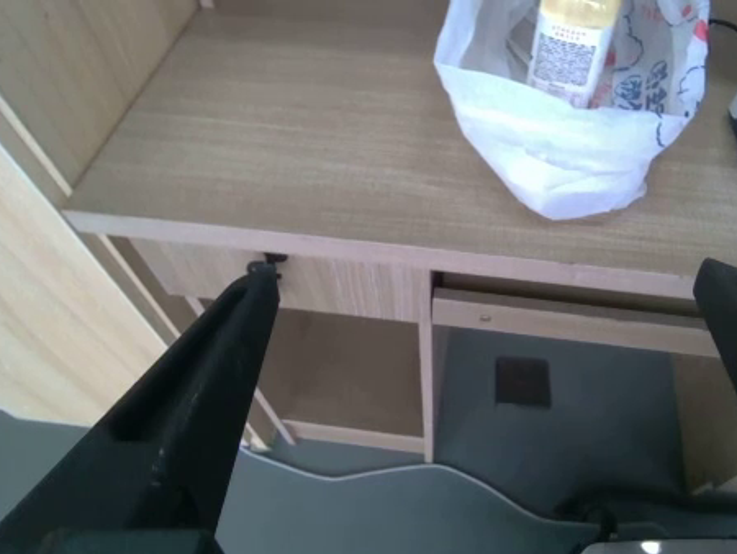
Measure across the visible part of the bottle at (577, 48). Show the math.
Real span ≈ 5.5 cm
Edge pixels: (535, 37), (604, 55)
Apparent span = √((604 − 535)² + (55 − 37)²) = 71 px
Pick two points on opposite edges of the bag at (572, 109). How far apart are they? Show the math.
Real span ≈ 19.0 cm
Edge pixels: (454, 109), (696, 109)
Apparent span = 696 − 454 = 242 px
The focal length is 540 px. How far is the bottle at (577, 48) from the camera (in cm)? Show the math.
Distance from the camera = focal length × real span ÷ apparent span = 540 × 5.5 ÷ 71 = 41.8 cm
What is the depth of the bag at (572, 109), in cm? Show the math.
Distance from the camera = focal length × real span ÷ apparent span = 540 × 19.0 ÷ 242 = 42.4 cm
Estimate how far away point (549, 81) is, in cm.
43.6
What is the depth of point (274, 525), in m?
0.96
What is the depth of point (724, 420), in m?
0.89
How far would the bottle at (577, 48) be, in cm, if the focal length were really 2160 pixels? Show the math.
Distance from the camera = focal length × real span ÷ apparent span = 2160 × 5.5 ÷ 71 = 167.3 cm
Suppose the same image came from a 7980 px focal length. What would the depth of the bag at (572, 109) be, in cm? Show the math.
Distance from the camera = focal length × real span ÷ apparent span = 7980 × 19.0 ÷ 242 = 626.5 cm
